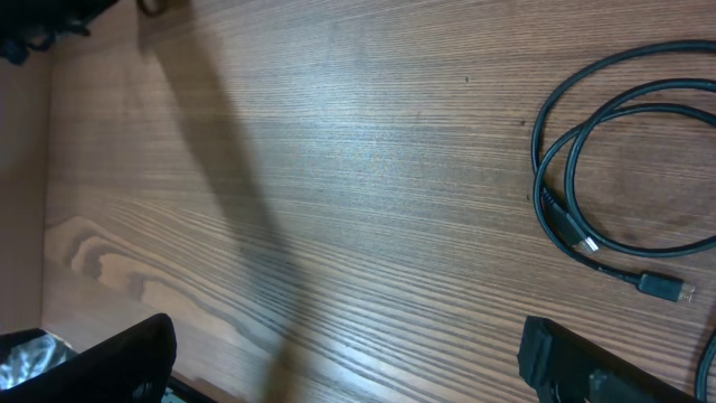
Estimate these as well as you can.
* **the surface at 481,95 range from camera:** 29 cm.
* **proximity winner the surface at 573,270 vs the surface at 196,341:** The surface at 573,270.
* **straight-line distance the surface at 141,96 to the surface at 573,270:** 58 cm.
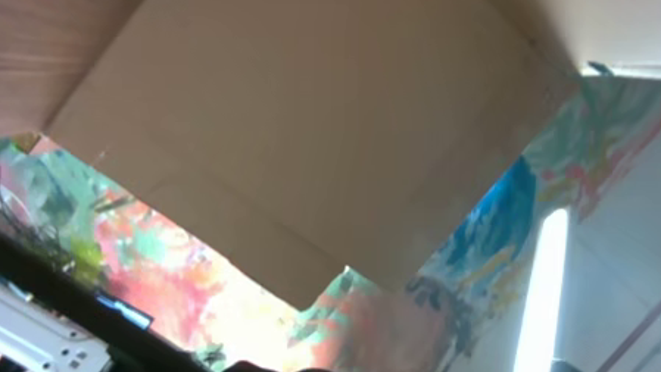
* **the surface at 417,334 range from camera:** 287 cm.
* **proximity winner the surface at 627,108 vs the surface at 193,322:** The surface at 627,108.
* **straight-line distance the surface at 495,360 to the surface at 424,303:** 59 cm.
